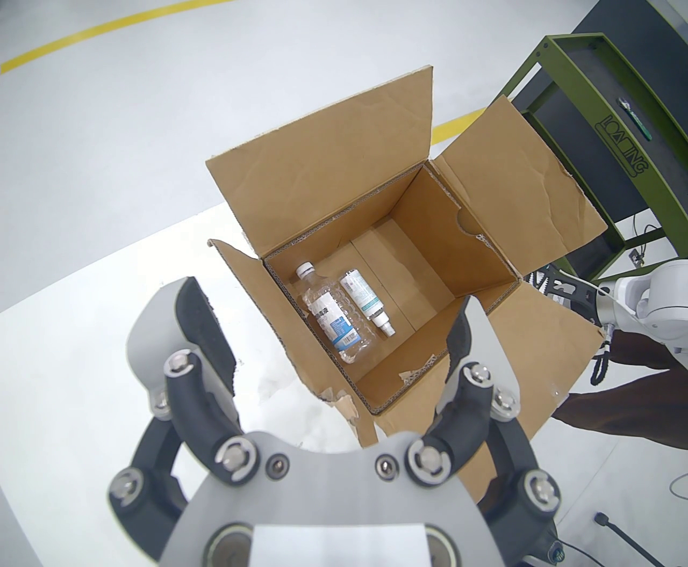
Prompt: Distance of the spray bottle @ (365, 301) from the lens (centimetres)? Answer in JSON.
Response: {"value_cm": 45.8}

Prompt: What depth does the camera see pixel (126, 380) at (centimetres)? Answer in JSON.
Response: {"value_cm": 39.0}

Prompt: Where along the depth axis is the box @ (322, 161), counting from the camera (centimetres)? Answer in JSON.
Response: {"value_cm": 29.3}

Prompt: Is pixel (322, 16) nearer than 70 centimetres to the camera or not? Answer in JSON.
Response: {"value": false}

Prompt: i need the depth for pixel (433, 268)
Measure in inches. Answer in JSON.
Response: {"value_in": 20.9}

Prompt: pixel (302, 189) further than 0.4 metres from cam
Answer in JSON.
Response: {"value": false}

